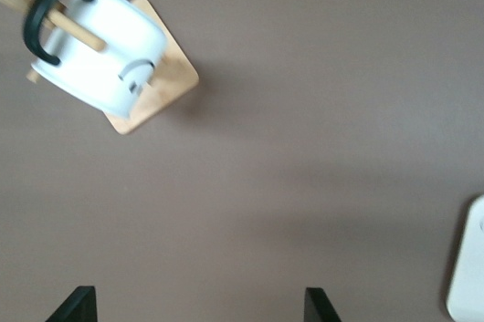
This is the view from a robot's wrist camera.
1. Is the white cup positioned to the left of the end effector? Answer yes or no.
Yes.
2. would the gripper's fingertips end up beyond the white cup after going 97 millimeters forward? Answer yes or no.
No.
